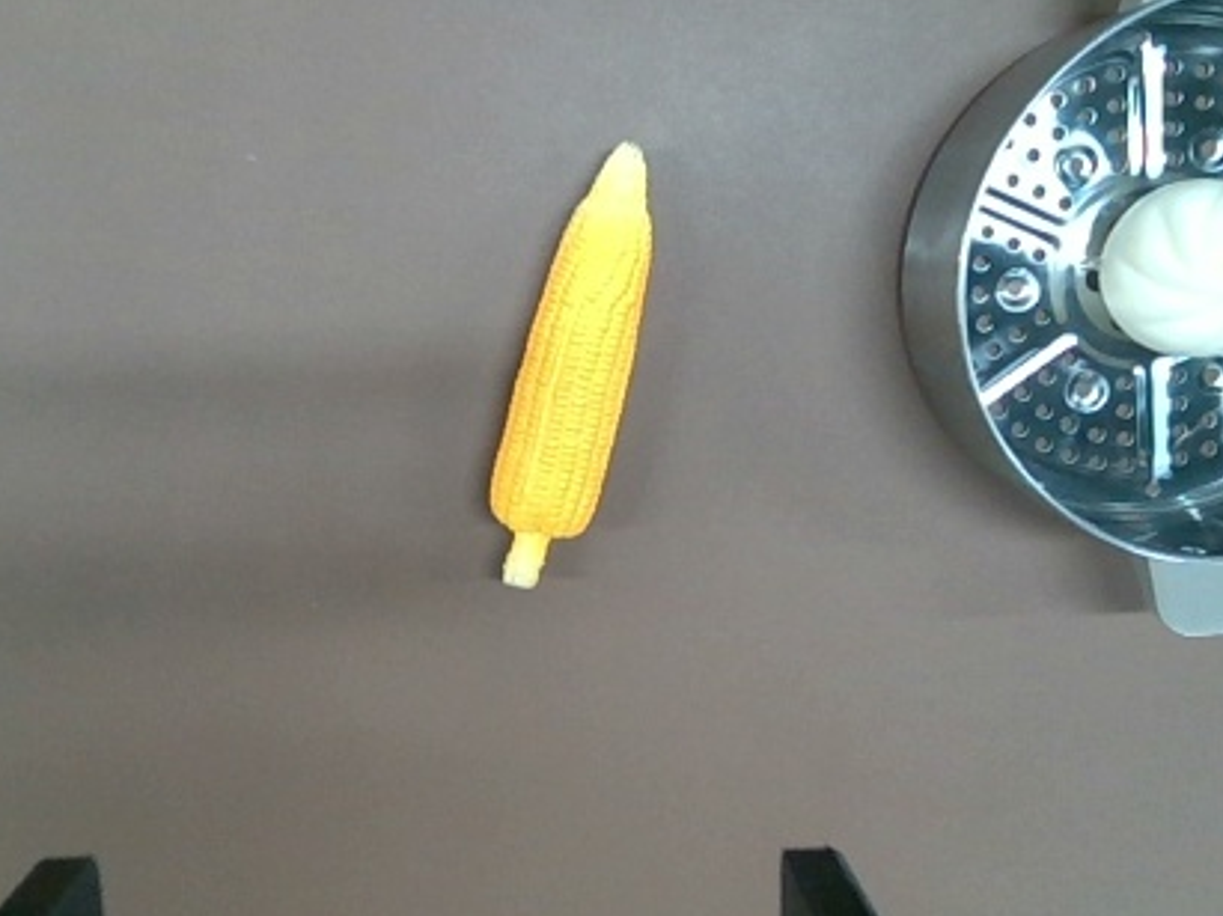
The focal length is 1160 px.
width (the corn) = 4.7cm
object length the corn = 21.3cm
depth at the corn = 51.3cm
